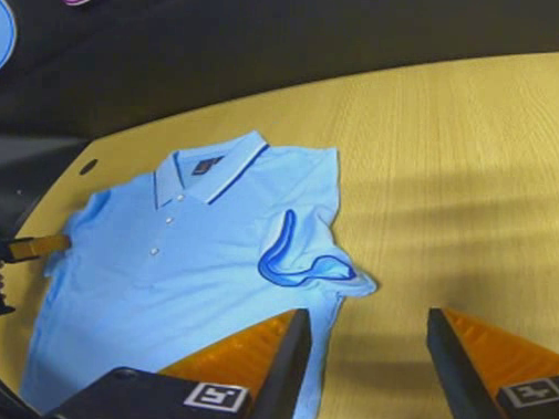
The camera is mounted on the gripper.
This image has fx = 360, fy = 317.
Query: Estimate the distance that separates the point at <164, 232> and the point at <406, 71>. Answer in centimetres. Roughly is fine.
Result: Roughly 43 centimetres in a straight line.
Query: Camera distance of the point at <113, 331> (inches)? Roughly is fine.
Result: The depth is 13 inches.
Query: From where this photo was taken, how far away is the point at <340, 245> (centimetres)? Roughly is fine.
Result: Approximately 30 centimetres.
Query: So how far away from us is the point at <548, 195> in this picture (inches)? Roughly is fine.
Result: Around 9 inches.
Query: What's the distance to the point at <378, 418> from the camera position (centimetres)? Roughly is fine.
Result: It's roughly 18 centimetres from the lens.
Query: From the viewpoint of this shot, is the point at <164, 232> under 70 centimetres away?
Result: yes
